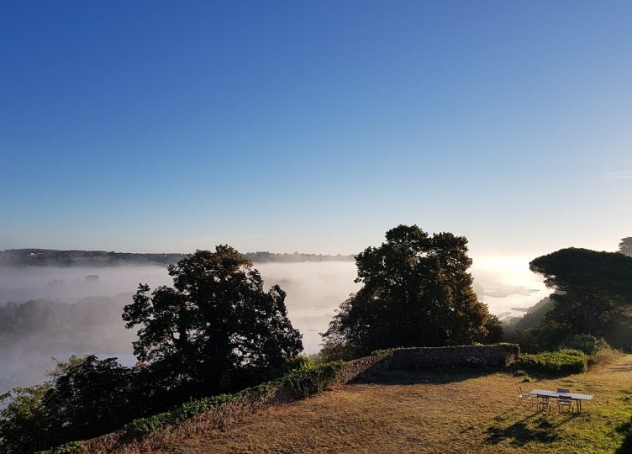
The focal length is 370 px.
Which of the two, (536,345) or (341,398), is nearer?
(341,398)

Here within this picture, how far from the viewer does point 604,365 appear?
2605 centimetres

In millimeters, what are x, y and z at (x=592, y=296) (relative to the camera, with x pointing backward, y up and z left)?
(-42908, -8199, -32387)

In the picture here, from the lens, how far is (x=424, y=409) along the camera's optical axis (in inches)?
643

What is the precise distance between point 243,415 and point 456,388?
1174 cm

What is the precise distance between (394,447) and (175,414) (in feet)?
27.1

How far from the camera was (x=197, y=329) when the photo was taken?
2597cm

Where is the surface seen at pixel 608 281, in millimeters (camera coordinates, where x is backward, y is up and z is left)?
(-40868, -6122, -32521)

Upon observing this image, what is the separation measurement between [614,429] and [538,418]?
2.44 m

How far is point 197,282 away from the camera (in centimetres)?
2625

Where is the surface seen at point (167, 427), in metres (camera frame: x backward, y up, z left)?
(-13.65, -7.50, 5.53)

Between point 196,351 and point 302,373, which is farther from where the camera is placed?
point 196,351

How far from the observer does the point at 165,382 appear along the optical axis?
23332 mm

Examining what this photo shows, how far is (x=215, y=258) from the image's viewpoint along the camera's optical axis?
27396mm

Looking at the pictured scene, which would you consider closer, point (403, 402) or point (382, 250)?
point (403, 402)

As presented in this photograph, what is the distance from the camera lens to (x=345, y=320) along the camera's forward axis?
35831 millimetres

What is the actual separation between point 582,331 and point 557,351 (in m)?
17.3

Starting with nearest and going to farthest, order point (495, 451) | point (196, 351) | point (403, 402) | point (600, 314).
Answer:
point (495, 451) → point (403, 402) → point (196, 351) → point (600, 314)

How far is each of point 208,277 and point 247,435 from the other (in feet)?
45.9

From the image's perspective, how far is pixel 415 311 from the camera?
3321cm

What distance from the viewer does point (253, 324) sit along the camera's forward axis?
2674 cm

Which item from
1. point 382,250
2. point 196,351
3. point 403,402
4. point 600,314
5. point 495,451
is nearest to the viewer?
point 495,451

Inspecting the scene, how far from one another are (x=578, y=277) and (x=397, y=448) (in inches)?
1601
